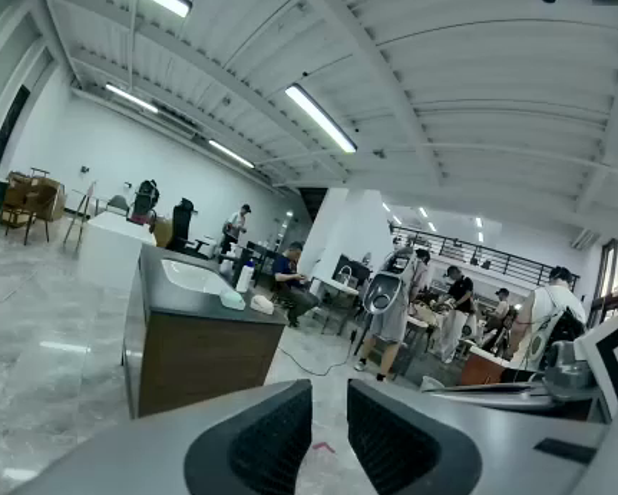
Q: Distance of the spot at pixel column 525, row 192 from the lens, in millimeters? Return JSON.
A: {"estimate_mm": 2068}
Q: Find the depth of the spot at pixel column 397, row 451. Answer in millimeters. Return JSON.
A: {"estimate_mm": 53}
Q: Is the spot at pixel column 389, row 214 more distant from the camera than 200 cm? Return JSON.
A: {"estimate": true}
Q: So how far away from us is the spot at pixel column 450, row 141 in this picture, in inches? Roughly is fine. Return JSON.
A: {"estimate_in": 85}
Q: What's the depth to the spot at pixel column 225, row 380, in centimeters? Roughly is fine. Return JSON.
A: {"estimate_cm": 66}
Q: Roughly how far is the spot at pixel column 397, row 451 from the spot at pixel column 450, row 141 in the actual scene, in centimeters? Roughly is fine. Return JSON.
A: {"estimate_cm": 299}
